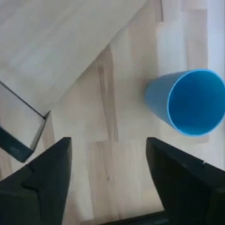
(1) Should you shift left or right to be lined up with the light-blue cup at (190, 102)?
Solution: right
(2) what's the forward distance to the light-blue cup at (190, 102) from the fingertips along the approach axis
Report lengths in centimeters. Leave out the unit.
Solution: 18.8
